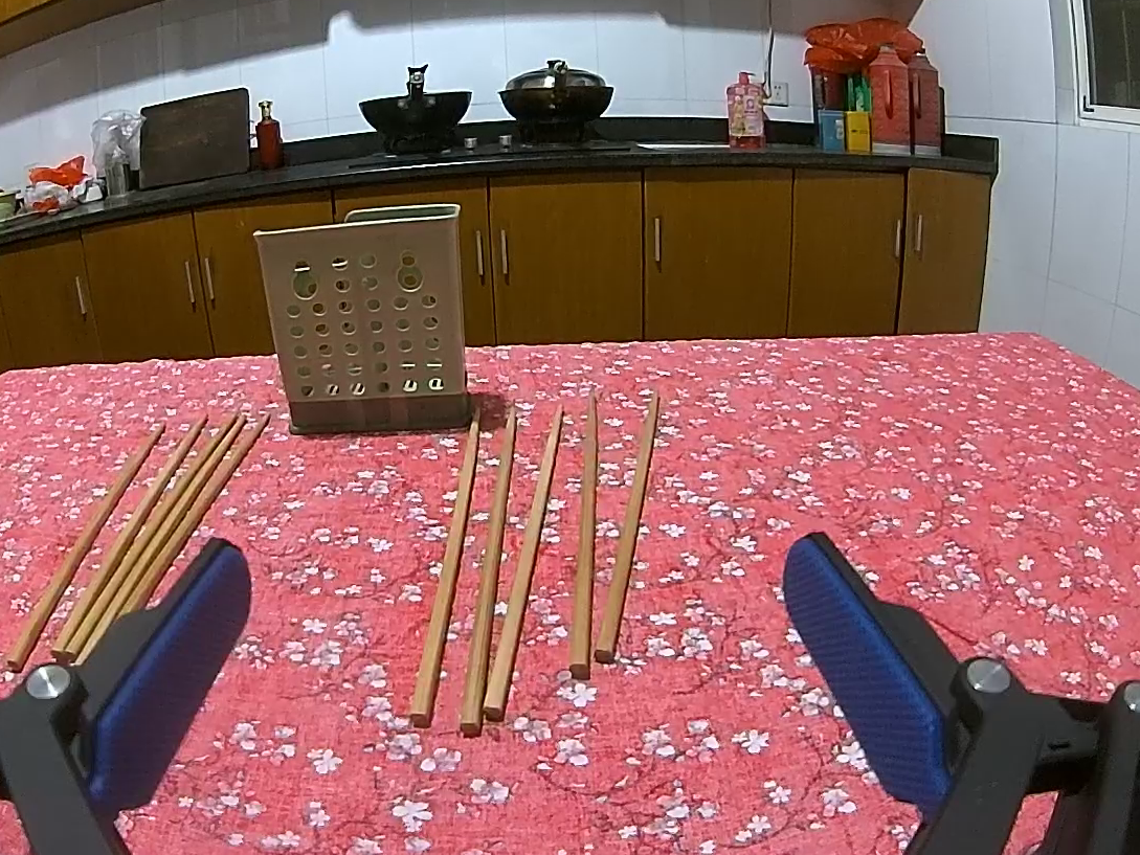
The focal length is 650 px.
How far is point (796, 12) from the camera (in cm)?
190.1
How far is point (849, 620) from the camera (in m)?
0.086
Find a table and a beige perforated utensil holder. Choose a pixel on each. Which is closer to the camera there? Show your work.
Table: at (995, 478), depth ~ 31.9 cm
Beige perforated utensil holder: at (366, 321), depth ~ 41.2 cm
Compare the depths: 31.9 < 41.2
Closer to the camera: table
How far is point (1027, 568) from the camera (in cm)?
23.8
